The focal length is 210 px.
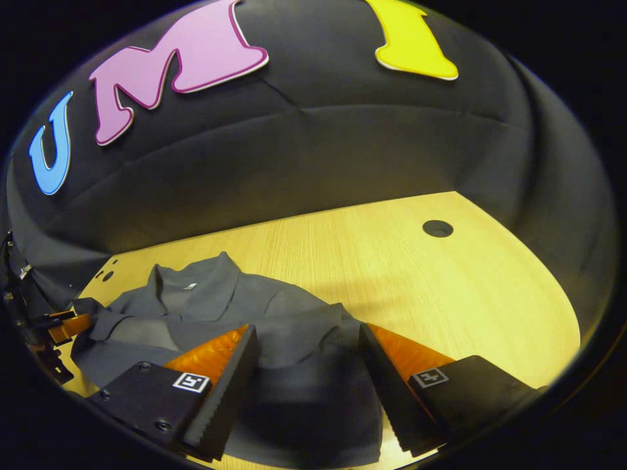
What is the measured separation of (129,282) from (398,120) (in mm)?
678

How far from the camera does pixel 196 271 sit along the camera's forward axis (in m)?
0.316

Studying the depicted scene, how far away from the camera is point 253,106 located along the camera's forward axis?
0.245 meters

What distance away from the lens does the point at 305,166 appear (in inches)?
13.39

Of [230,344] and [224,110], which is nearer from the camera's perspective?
[230,344]

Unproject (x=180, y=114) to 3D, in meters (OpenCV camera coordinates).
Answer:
(-0.204, -0.219, 0.226)

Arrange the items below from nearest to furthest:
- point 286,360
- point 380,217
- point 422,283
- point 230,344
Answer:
point 230,344 < point 286,360 < point 422,283 < point 380,217

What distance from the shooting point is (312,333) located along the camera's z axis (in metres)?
0.176

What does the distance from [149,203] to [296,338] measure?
425 mm

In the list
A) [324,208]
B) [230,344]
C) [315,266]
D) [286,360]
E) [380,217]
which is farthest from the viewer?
[324,208]

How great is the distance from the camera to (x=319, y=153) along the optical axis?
0.321 meters

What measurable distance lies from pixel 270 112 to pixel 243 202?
20.1cm

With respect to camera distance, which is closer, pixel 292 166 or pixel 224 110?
pixel 224 110

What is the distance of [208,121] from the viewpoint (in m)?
0.248

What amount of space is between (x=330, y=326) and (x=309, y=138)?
296mm

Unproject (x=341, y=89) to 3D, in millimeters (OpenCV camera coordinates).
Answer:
(46, -245, 236)

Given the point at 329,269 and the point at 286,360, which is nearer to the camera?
the point at 286,360

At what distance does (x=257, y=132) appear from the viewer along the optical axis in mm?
279

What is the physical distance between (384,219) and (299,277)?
194 millimetres

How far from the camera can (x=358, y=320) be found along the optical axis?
7.85 inches

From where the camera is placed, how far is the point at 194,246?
41.4 cm

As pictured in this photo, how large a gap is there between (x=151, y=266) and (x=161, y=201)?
0.598 feet

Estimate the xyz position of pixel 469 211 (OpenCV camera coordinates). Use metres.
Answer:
(0.307, -0.055, 0.326)
